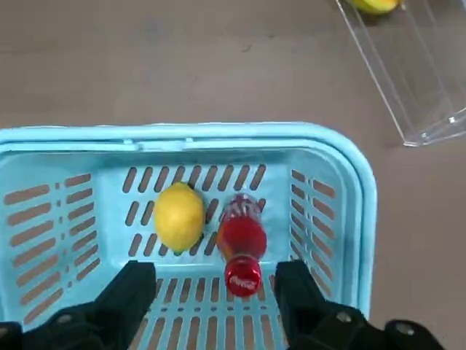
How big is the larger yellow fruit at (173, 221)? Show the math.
True span ≈ 7.1 cm
Opposite edges: (158, 237), (200, 196)
Span in pixels = √((200 - 158)² + (237 - 196)²) = 59 px
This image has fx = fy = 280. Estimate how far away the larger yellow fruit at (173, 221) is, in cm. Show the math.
Depth = focal length · true span / span in pixels = 280 · 7.1 / 59 = 33.7 cm
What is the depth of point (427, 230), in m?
0.400
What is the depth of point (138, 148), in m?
0.210
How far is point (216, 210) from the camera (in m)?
0.393
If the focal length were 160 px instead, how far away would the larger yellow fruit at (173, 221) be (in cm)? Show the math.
Depth = focal length · true span / span in pixels = 160 · 7.1 / 59 = 19.3 cm
